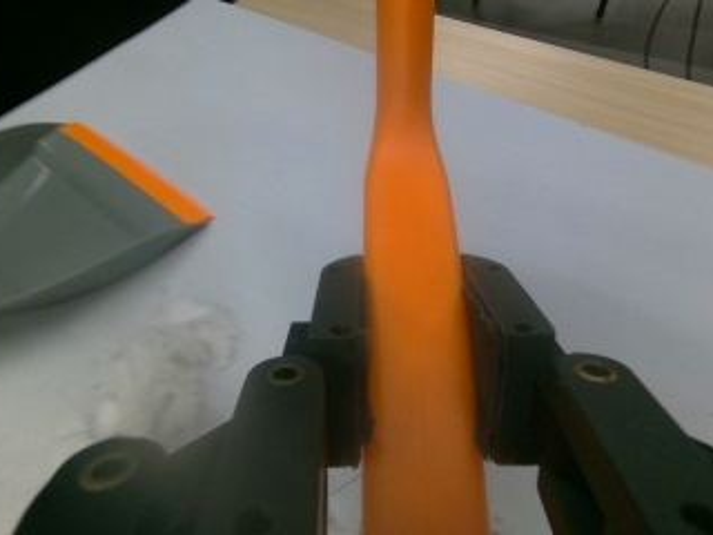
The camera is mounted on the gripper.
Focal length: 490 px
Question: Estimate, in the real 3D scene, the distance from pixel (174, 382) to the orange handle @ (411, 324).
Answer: 181 mm

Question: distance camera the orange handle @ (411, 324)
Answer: 88 mm

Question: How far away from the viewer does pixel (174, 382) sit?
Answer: 234 mm

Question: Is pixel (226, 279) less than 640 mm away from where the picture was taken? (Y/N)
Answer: Y

